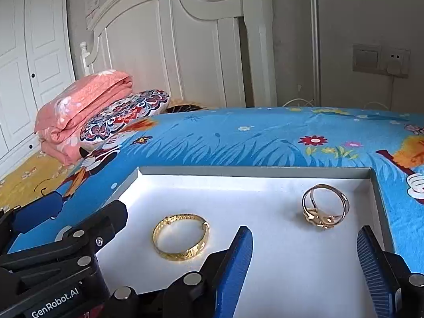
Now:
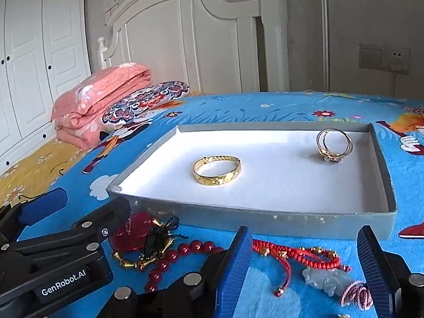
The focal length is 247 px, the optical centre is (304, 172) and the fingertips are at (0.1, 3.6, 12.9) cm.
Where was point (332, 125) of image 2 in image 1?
[322, 170]
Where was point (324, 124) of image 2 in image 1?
[312, 166]
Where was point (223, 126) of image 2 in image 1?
[190, 170]
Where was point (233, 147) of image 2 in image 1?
[200, 200]
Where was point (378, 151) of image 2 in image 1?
[380, 207]
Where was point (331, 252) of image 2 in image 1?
out of view
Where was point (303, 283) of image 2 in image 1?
out of view
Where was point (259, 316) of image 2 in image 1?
out of view
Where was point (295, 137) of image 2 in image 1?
[276, 184]
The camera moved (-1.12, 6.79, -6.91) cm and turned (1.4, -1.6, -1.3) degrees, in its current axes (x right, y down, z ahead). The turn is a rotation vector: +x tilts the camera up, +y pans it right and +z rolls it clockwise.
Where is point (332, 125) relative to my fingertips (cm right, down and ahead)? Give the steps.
Match in image 1: (322, 170)
Lens distortion: small
With the camera's turn undone = (322, 170) rotated by (-1.4, 1.6, 1.3) degrees = (329, 177)
Disparity in y = 177 - 125 = 52 px
Pixels from centre = 177 - 172 = 5 px
Depth = (focal length · move down - pixels from centre · move ahead) / disparity = (247 · 6.79 - 5 · (-6.91)) / 52 = (1677.13 - (-34.55)) / 52 = 1711.68 / 52 = 32.9 cm
Right of the camera ≈ 3.8 cm
Down from the camera ≈ -6.4 cm
Offset = (right, down, depth) - fingertips = (3.8, -6.4, 32.9) - (0.1, 3.6, 12.9) = (3.7, -10.0, 20.0) cm
Would closing now pinch that exact spot? no
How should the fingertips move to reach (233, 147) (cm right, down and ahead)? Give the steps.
Match in image 1: (200, 200)
Lens distortion: small
With the camera's turn undone = (200, 200) rotated by (-1.4, 1.6, 1.3) degrees = (207, 204)
Disparity in y = 204 - 147 = 57 px
Pixels from centre = 204 - 172 = 32 px
Depth = (focal length · move down - pixels from centre · move ahead) / disparity = (247 · 6.79 - 32 · (-6.91)) / 57 = (1677.13 - (-221.12)) / 57 = 1898.25 / 57 = 33.3 cm
Right of the camera ≈ -9.9 cm
Down from the camera ≈ -3.5 cm
Offset = (right, down, depth) - fingertips = (-9.9, -3.5, 33.3) - (0.1, 3.6, 12.9) = (-10.0, -7.1, 20.4) cm
Would closing now pinch that exact spot? no
